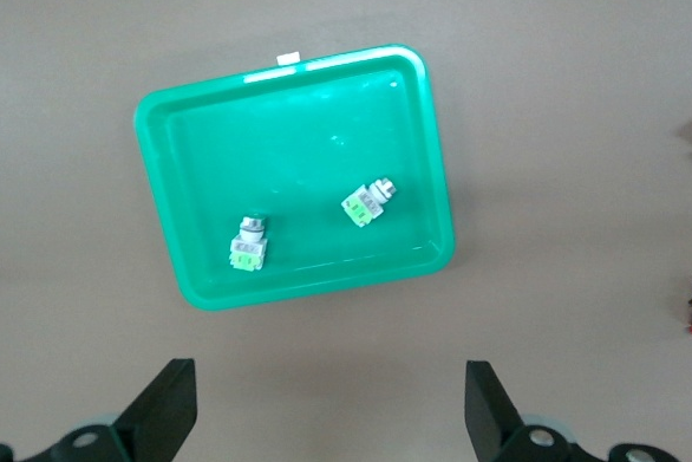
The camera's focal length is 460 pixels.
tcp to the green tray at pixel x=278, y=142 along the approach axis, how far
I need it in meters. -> 0.386
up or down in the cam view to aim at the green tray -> up
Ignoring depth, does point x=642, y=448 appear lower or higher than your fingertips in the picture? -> lower
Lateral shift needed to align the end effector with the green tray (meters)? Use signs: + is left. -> 0.089
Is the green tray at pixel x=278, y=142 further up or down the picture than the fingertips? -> up
